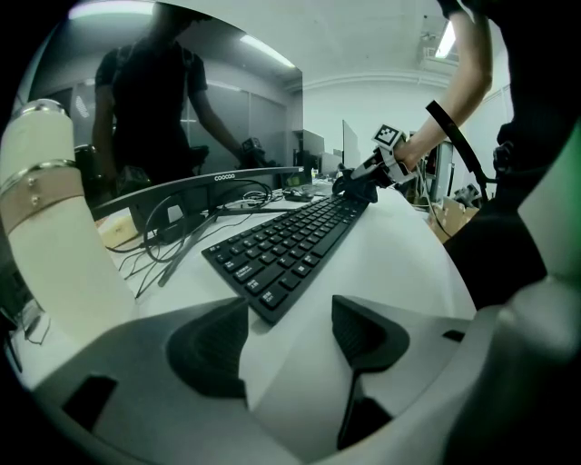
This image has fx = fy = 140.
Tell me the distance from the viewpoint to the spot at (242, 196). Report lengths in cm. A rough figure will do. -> 49
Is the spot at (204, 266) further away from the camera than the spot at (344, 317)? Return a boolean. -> true
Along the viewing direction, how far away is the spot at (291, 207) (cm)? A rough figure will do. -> 41
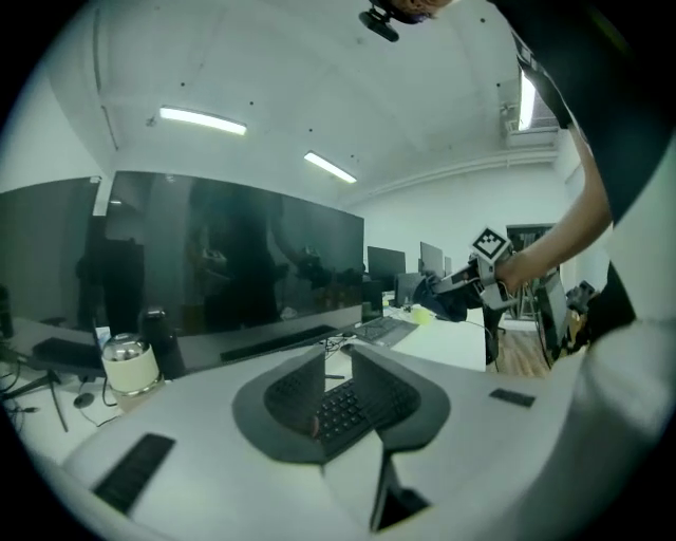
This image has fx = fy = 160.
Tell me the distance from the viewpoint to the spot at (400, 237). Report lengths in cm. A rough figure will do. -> 327
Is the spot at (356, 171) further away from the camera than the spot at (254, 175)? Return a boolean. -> true
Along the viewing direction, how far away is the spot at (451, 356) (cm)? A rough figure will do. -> 43
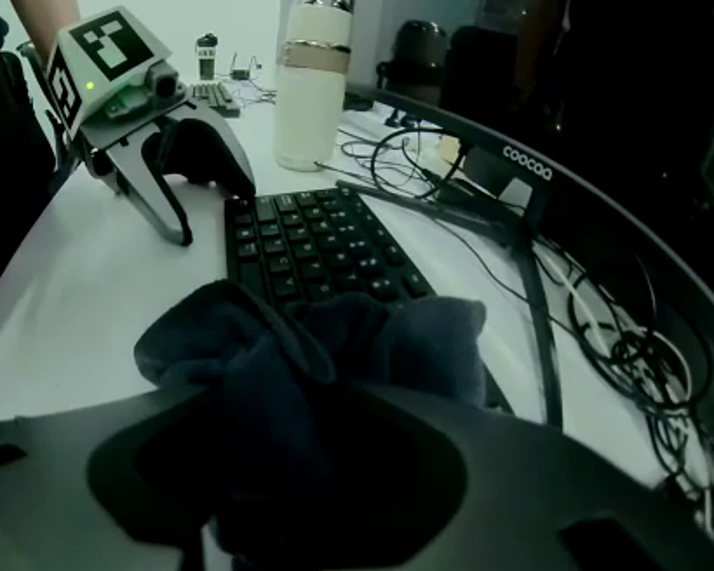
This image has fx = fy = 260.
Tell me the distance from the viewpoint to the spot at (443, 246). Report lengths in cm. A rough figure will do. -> 26
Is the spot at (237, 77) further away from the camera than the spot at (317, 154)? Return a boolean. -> true
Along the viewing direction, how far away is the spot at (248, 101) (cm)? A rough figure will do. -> 56
